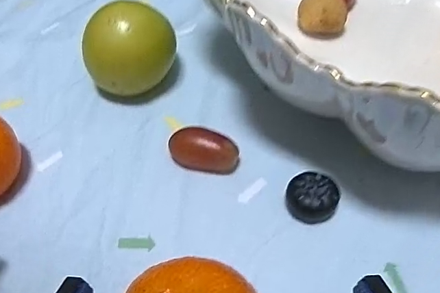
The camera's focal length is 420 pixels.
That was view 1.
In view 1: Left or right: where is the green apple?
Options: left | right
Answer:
left
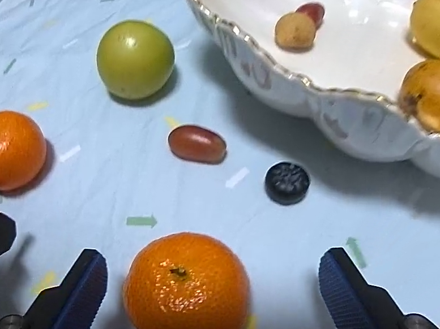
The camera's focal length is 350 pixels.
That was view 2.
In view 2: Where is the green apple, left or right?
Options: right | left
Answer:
left
